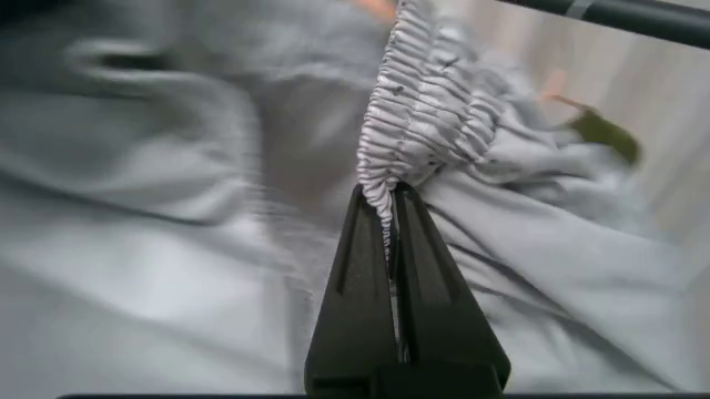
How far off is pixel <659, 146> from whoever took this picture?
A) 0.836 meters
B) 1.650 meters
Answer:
A) 0.836 meters
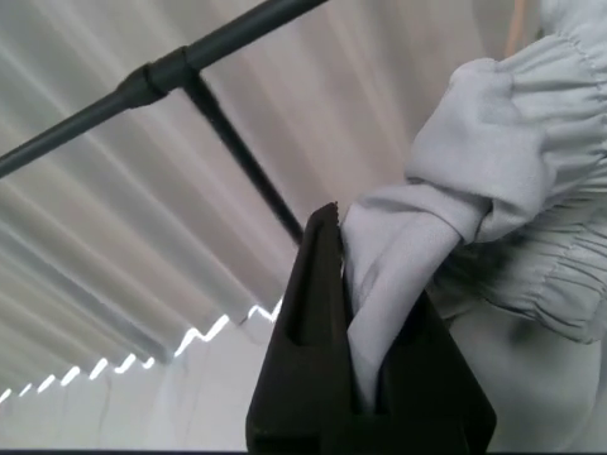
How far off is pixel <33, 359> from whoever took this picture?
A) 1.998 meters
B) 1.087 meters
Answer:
A) 1.998 meters
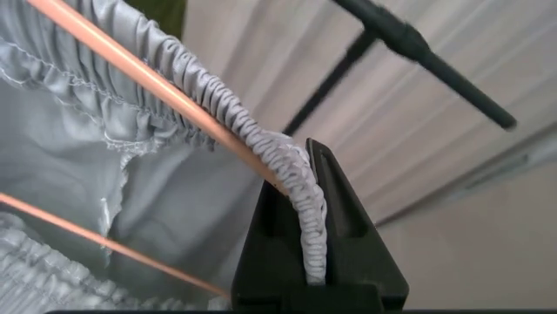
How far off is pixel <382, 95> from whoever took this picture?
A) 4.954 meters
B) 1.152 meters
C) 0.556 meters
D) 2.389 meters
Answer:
B) 1.152 meters
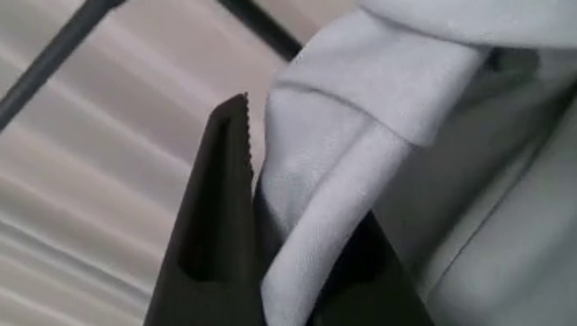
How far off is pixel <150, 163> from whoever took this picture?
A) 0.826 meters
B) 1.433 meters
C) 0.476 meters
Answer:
B) 1.433 meters
